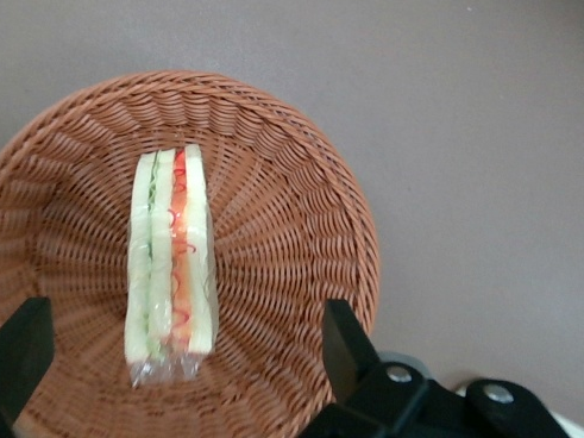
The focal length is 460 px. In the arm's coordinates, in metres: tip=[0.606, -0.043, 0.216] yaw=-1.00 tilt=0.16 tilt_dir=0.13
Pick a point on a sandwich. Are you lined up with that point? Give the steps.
Sandwich: at (174, 260)
Going straight down, the gripper lands at: (191, 242)
Error right in the image ≈ -0.010 m
Error up in the image ≈ -0.009 m
Image right, in the arm's axes = (cos(yaw), sin(yaw)) = (cos(-1.00), sin(-1.00)) = (0.540, -0.841)
Image up, in the arm's axes = (-sin(yaw), cos(yaw)) = (0.841, 0.540)
Move = error right × image right + error up × image up = -0.010 × (0.540, -0.841) + (-0.009) × (0.841, 0.540) = (-0.013, 0.004) m
Goal = tip + move = (0.606, -0.043) + (-0.013, 0.004) = (0.593, -0.039) m
Length of the move = √((-0.013)² + 0.004²) = 0.014 m
Lined up (within 0.02 m)? 0.014 < 0.02, so yes
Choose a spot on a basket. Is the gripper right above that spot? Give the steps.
Basket: at (319, 224)
Going straight down, the gripper lands at: (191, 242)
Error right in the image ≈ 0.099 m
Error up in the image ≈ -0.003 m
Image right, in the arm's axes = (cos(yaw), sin(yaw)) = (cos(-1.00), sin(-1.00)) = (0.540, -0.841)
Image up, in the arm's axes = (-sin(yaw), cos(yaw)) = (0.841, 0.540)
Move = error right × image right + error up × image up = 0.099 × (0.540, -0.841) + (-0.003) × (0.841, 0.540) = (0.051, -0.085) m
Goal = tip + move = (0.606, -0.043) + (0.051, -0.085) = (0.657, -0.128) m
Length of the move = √(0.051² + (-0.085)²) = 0.099 m
Lined up (within 0.02 m)? 0.099 ≥ 0.02, so no
